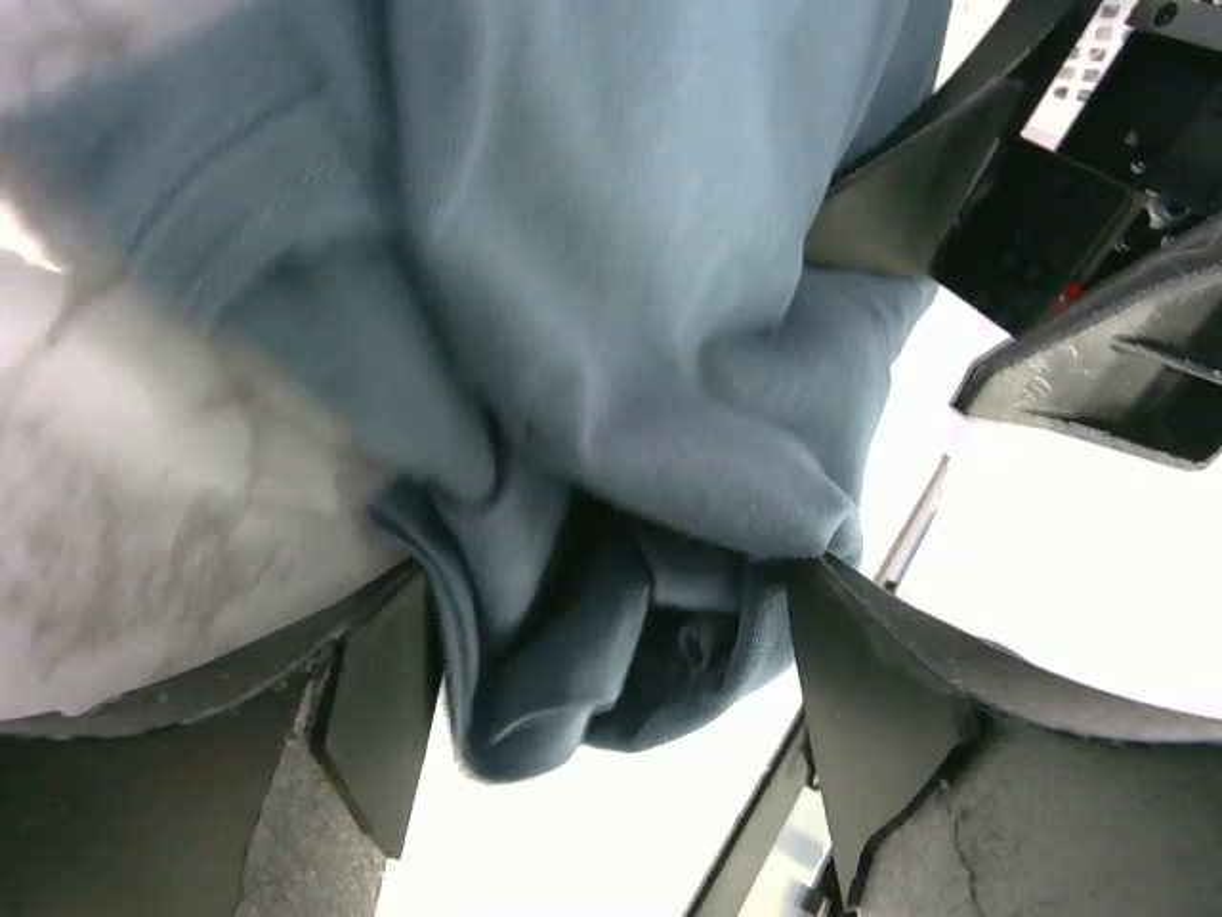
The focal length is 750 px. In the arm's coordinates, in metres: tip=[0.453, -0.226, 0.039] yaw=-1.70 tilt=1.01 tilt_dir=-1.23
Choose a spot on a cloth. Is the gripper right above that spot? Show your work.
Cloth: pixel (506, 224)
Spot straight below the gripper: (613, 555)
Offset right in the image ≈ -0.018 m
Offset up in the image ≈ 0.065 m
Image right, in the arm's axes = (cos(yaw), sin(yaw)) = (cos(-1.70), sin(-1.70)) = (-0.129, -0.992)
Image up, in the arm's axes = (-sin(yaw), cos(yaw)) = (0.992, -0.129)
Move = offset right · image right + offset up · image up = -0.018 · (-0.129, -0.992) + 0.065 · (0.992, -0.129) = (0.067, 0.009) m
New position = tip + move = (0.453, -0.226) + (0.067, 0.009) = (0.520, -0.217) m
Length of the move = √(0.067² + 0.009²) = 0.068 m
Lined up (within 0.02 m)? 0.068 ≥ 0.02, so no
